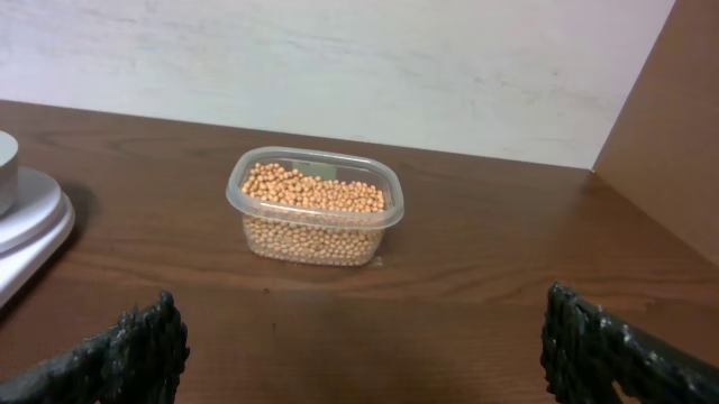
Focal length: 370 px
Is the white scale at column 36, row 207 on the left or right of the gripper as seen in the photo? Answer in a sentence.
=> The white scale lies to the gripper's left.
How far forward along the tool axis does the white scale sit relative to the gripper's fingertips? Roughly is fine. Answer in a sentence.
=> Counting only the direction the gripper points, the white scale is ahead of the jaw tips by 8 inches.
